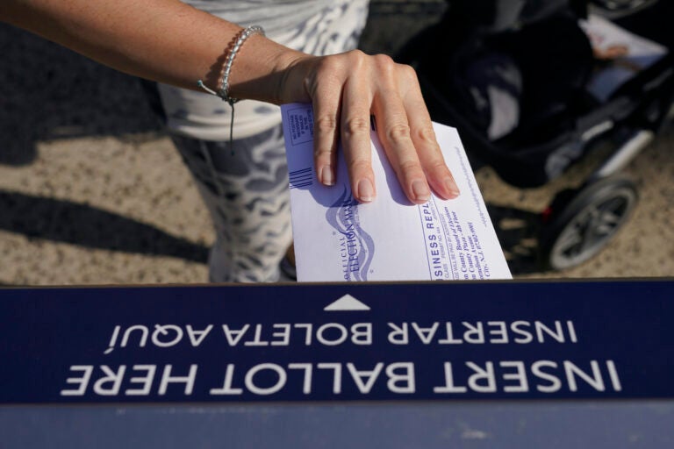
gripper aperture needed for the white envelope @ [386, 219]?

105mm

